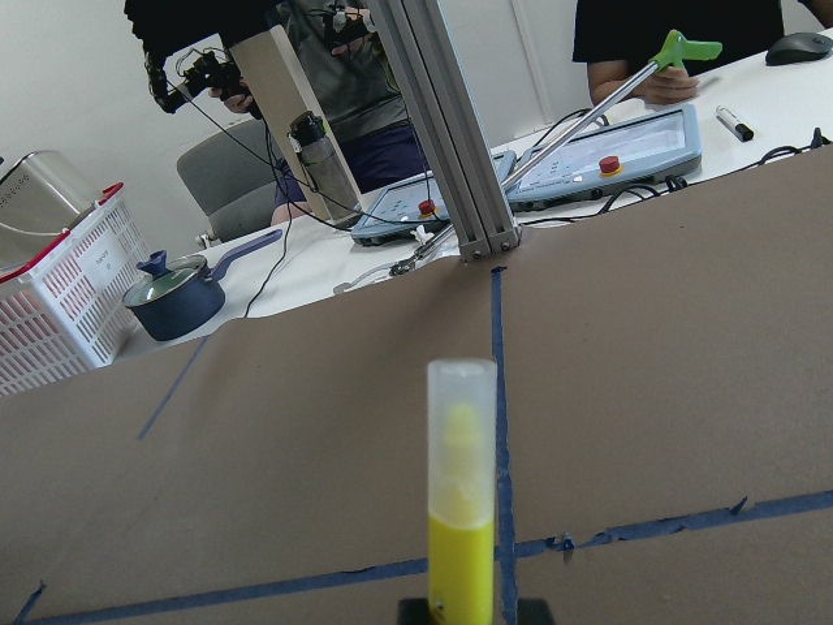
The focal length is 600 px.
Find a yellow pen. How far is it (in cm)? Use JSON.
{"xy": [461, 384], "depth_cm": 13.5}
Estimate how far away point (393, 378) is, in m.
0.553
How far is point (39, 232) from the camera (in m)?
1.196
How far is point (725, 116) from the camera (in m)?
0.968
